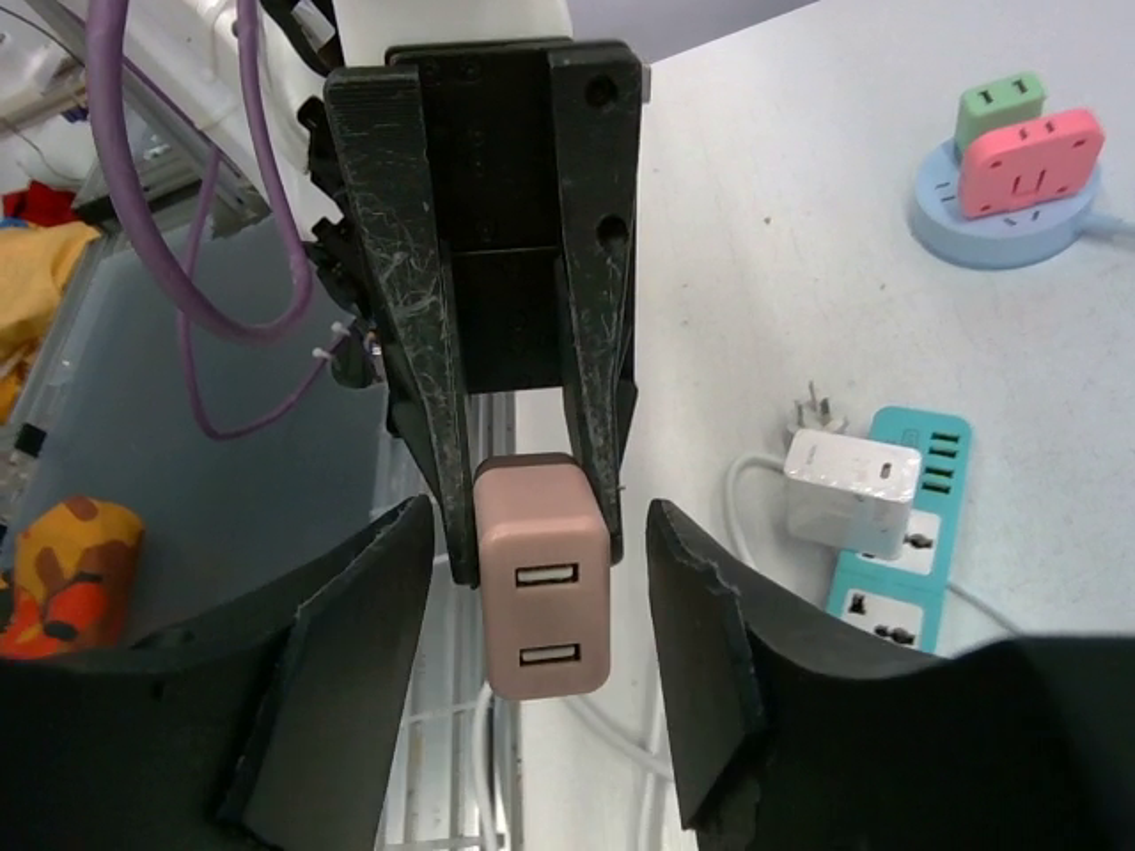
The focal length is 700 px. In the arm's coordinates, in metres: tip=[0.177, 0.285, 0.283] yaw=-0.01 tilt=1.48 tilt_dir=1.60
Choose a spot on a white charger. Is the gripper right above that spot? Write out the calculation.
White charger: at (853, 486)
Where the gripper would land: (538, 512)
Offset right in the picture ≈ 0.080 m
Offset up in the picture ≈ 0.080 m
Picture right, in the arm's axes = (cos(yaw), sin(yaw)) = (cos(-0.01), sin(-0.01)) = (1.000, -0.010)
Picture up, in the arm's axes = (-sin(yaw), cos(yaw)) = (0.010, 1.000)
Move = offset right · picture right + offset up · picture up = 0.080 · (1.000, -0.010) + 0.080 · (0.010, 1.000) = (0.081, 0.079) m
Goal = tip + move = (0.177, 0.285) + (0.081, 0.079) = (0.258, 0.364) m
Distance to move = √(0.081² + 0.079²) = 0.113 m
Lined up (within 0.02 m)? 0.113 ≥ 0.02, so no
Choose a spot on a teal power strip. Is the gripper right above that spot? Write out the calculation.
Teal power strip: at (892, 598)
Where the gripper would land: (538, 512)
Offset right in the picture ≈ 0.092 m
Offset up in the picture ≈ 0.048 m, after correcting for the viewing angle (in raw pixels, the point is below the landing spot)
Picture right, in the arm's axes = (cos(yaw), sin(yaw)) = (cos(-0.01), sin(-0.01)) = (1.000, -0.010)
Picture up, in the arm's axes = (-sin(yaw), cos(yaw)) = (0.010, 1.000)
Move = offset right · picture right + offset up · picture up = 0.092 · (1.000, -0.010) + 0.048 · (0.010, 1.000) = (0.092, 0.047) m
Goal = tip + move = (0.177, 0.285) + (0.092, 0.047) = (0.269, 0.332) m
Distance to move = √(0.092² + 0.047²) = 0.103 m
Lined up (within 0.02 m)? 0.103 ≥ 0.02, so no
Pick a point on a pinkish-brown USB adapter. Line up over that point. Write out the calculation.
Pinkish-brown USB adapter: at (541, 530)
Where the gripper would land: (538, 512)
Offset right in the picture ≈ 0.006 m
Offset up in the picture ≈ -0.010 m
Picture right, in the arm's axes = (cos(yaw), sin(yaw)) = (cos(-0.01), sin(-0.01)) = (1.000, -0.010)
Picture up, in the arm's axes = (-sin(yaw), cos(yaw)) = (0.010, 1.000)
Move = offset right · picture right + offset up · picture up = 0.006 · (1.000, -0.010) + (-0.010) · (0.010, 1.000) = (0.006, -0.010) m
Goal = tip + move = (0.177, 0.285) + (0.006, -0.010) = (0.183, 0.275) m
Distance to move = √(0.006² + (-0.010)²) = 0.012 m
Lined up before moving (within 0.02 m)? 0.012 < 0.02, so yes
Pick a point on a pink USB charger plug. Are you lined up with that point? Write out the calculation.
Pink USB charger plug: at (1025, 163)
Where the gripper would land: (538, 512)
Offset right in the picture ≈ 0.210 m
Offset up in the picture ≈ 0.269 m
Picture right, in the arm's axes = (cos(yaw), sin(yaw)) = (cos(-0.01), sin(-0.01)) = (1.000, -0.010)
Picture up, in the arm's axes = (-sin(yaw), cos(yaw)) = (0.010, 1.000)
Move = offset right · picture right + offset up · picture up = 0.210 · (1.000, -0.010) + 0.269 · (0.010, 1.000) = (0.213, 0.267) m
Goal = tip + move = (0.177, 0.285) + (0.213, 0.267) = (0.390, 0.552) m
Distance to move = √(0.213² + 0.267²) = 0.342 m
Lined up (within 0.02 m)? 0.342 ≥ 0.02, so no
